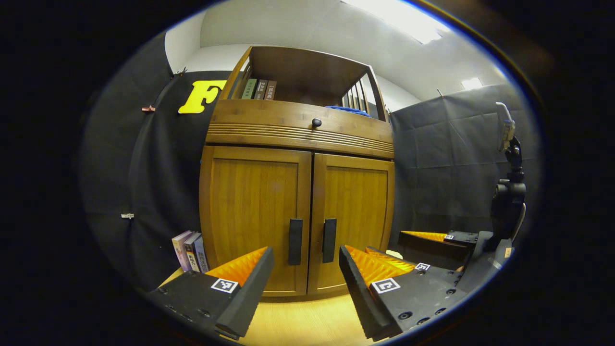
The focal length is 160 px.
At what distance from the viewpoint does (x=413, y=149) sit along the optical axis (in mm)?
1054

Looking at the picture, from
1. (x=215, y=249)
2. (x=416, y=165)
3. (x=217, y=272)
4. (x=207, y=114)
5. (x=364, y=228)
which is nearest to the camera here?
(x=217, y=272)

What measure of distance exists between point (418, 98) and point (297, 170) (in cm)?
300.2

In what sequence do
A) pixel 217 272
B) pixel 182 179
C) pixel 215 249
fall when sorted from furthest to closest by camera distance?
pixel 182 179
pixel 215 249
pixel 217 272

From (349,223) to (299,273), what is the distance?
220mm

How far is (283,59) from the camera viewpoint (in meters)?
0.536

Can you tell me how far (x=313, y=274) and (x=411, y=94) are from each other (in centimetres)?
295.9

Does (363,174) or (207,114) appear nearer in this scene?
(363,174)

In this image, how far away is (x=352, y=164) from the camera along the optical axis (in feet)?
1.347

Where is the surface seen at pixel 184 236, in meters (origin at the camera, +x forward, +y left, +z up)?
(0.419, 0.476, -0.271)

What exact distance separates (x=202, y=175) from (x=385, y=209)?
0.536m

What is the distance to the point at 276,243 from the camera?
0.353m

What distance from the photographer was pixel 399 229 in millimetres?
1053

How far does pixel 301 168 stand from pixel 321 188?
7.4 centimetres

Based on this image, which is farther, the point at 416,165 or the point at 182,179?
the point at 416,165

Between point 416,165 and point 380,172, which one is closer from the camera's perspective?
point 380,172

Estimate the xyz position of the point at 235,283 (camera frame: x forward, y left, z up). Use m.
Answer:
(0.064, 0.043, -0.076)

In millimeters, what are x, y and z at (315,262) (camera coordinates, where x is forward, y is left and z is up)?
(366, -27, -275)

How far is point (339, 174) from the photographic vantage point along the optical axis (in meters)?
0.403

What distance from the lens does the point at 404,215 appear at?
1.051m

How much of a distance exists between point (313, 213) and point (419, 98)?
121.72 inches

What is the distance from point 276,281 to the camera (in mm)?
343

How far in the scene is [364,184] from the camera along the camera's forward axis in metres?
0.420
